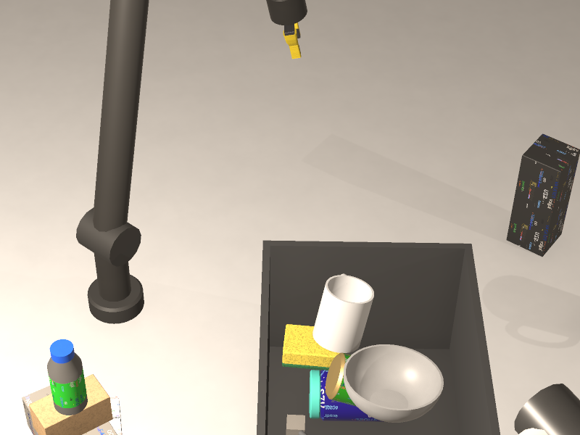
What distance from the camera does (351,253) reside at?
1744 mm

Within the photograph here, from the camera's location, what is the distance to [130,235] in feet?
5.976

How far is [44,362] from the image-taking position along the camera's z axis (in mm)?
1856

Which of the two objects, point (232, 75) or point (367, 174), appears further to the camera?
point (232, 75)

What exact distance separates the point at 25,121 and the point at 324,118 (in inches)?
22.25

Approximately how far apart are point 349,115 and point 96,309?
2.235 feet

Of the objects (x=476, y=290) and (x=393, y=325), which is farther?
(x=393, y=325)

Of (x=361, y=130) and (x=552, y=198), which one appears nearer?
(x=552, y=198)

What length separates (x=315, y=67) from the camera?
7.993 feet

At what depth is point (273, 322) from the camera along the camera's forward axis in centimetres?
184.5

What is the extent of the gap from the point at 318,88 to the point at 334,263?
70.1 cm

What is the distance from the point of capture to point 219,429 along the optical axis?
1.766 metres

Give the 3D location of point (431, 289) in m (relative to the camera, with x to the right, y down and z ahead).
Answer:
(0.209, 0.107, 1.794)

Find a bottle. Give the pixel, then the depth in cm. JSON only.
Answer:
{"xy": [67, 378], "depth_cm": 155.6}

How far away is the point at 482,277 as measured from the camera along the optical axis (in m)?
2.004

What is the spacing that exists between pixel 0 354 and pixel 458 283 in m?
0.707

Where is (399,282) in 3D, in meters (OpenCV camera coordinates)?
(0.161, 0.095, 1.784)

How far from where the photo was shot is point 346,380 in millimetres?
1581
